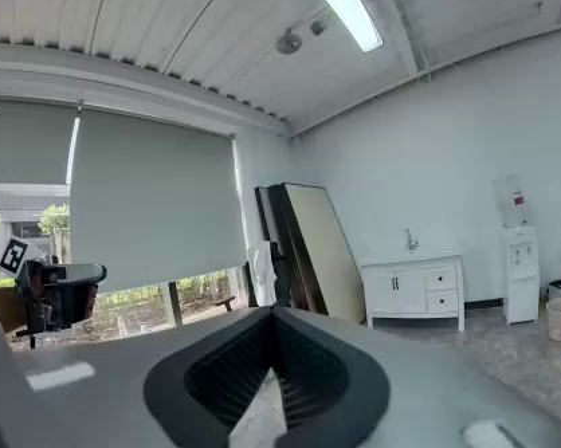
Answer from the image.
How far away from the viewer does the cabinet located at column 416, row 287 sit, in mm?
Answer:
1765 mm
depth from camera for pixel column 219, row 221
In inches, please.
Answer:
89.2 in
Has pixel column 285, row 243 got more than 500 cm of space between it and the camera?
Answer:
no
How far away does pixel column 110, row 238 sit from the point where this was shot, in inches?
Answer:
56.0 in
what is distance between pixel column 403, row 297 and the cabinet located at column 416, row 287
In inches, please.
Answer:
6.8 in
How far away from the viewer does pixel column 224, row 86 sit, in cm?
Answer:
196.5 cm
